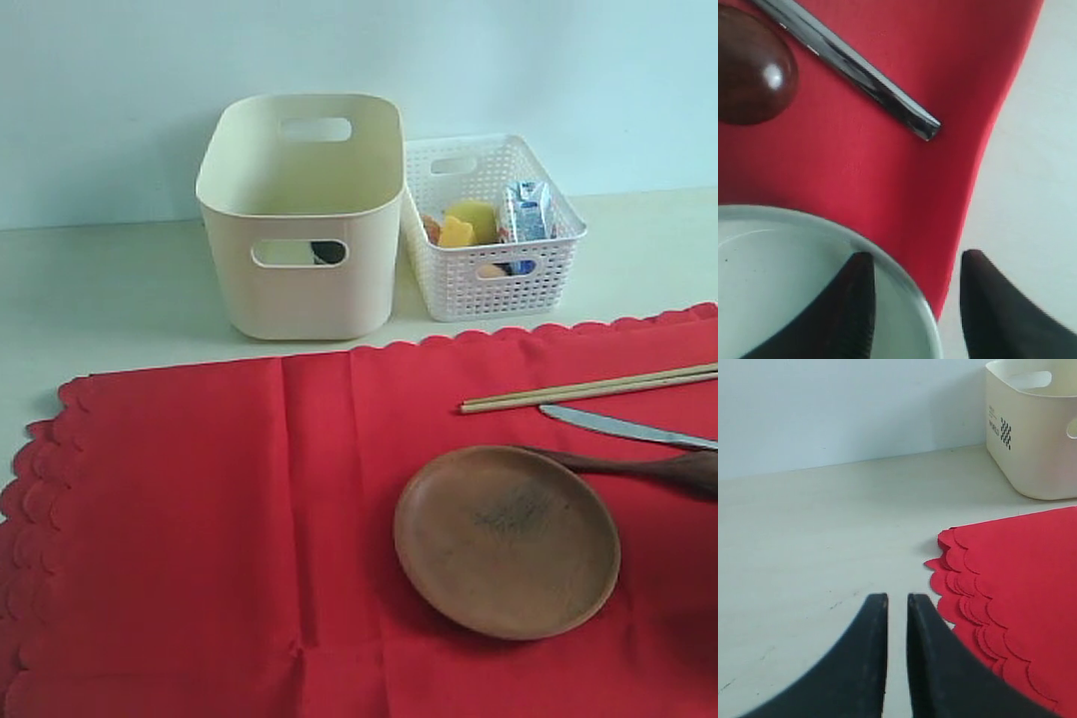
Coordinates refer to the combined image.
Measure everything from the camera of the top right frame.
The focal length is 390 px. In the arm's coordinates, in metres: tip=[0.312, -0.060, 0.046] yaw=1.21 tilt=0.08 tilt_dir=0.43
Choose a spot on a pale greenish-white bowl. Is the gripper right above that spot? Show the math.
Pale greenish-white bowl: at (756, 297)
Spot straight below the gripper: (907, 199)
Error right in the image: about -0.064 m
Error up in the image: about -0.038 m
Image right, in the arm's axes = (cos(yaw), sin(yaw)) = (cos(1.21), sin(1.21)) = (0.353, 0.936)
Image up, in the arm's axes = (-sin(yaw), cos(yaw)) = (-0.936, 0.353)
Move = error right * image right + error up * image up = -0.064 * (0.353, 0.936) + (-0.038) * (-0.936, 0.353) = (0.013, -0.073) m
Target = tip + move = (0.312, -0.060) + (0.013, -0.073) = (0.325, -0.133) m
Distance to move = sqrt(0.013^2 + (-0.073)^2) = 0.074 m
Lined up (within 0.02 m)? 0.074 >= 0.02, so no
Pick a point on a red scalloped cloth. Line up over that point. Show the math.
Red scalloped cloth: at (858, 172)
Spot straight below the gripper: (907, 199)
Error right in the image: about -0.021 m
Error up in the image: about 0.012 m
Image right, in the arm's axes = (cos(yaw), sin(yaw)) = (cos(1.21), sin(1.21)) = (0.353, 0.936)
Image up, in the arm's axes = (-sin(yaw), cos(yaw)) = (-0.936, 0.353)
Move = error right * image right + error up * image up = -0.021 * (0.353, 0.936) + 0.012 * (-0.936, 0.353) = (-0.019, -0.015) m
Target = tip + move = (0.312, -0.060) + (-0.019, -0.015) = (0.293, -0.075) m
Distance to move = sqrt((-0.019)^2 + (-0.015)^2) = 0.024 m
Lined up already (within 0.02 m)? 0.024 >= 0.02, so no
